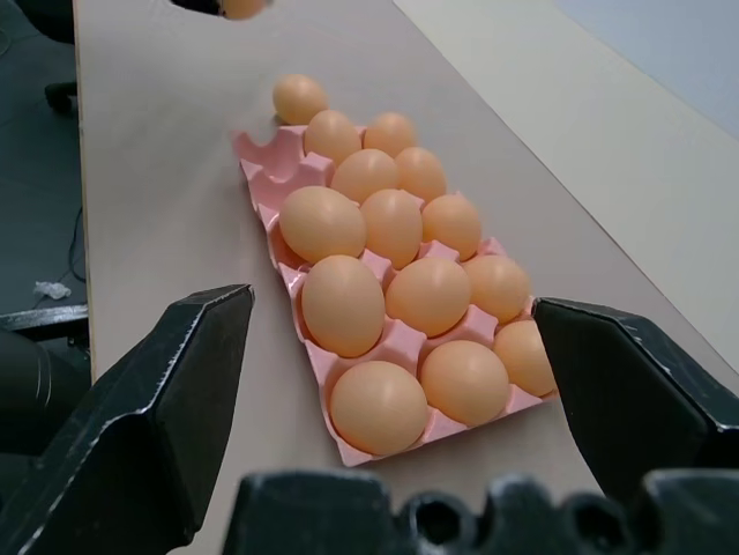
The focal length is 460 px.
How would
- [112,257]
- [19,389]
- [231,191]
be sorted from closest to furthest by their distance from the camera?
[112,257] < [231,191] < [19,389]

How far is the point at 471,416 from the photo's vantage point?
208mm

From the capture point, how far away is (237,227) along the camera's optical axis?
291 mm

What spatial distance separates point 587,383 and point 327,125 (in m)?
0.269

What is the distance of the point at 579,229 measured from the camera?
376 mm

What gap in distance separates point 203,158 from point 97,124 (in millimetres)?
81

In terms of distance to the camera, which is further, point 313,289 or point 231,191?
point 231,191

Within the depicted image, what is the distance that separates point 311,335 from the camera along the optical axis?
8.72 inches

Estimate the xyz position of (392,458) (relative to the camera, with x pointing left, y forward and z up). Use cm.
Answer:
(-1.3, 21.4, -8.6)

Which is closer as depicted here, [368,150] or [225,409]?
[225,409]

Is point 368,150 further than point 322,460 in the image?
Yes

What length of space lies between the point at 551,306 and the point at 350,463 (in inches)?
4.99

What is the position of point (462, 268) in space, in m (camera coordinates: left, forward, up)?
(-0.054, 0.252, 0.004)

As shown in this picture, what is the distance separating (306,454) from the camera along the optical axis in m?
0.206

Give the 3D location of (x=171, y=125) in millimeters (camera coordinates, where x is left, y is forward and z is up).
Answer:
(146, 344, 114)

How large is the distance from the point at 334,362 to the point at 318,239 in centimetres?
6.5

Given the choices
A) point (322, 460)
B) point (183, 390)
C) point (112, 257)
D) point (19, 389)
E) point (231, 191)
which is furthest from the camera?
point (19, 389)

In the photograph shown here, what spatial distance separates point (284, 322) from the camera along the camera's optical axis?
0.835ft

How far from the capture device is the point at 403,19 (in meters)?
0.607

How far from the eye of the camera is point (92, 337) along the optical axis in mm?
221

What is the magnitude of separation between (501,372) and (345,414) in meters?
0.076

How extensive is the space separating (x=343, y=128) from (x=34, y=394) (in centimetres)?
36.4

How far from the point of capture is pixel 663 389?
0.063 meters
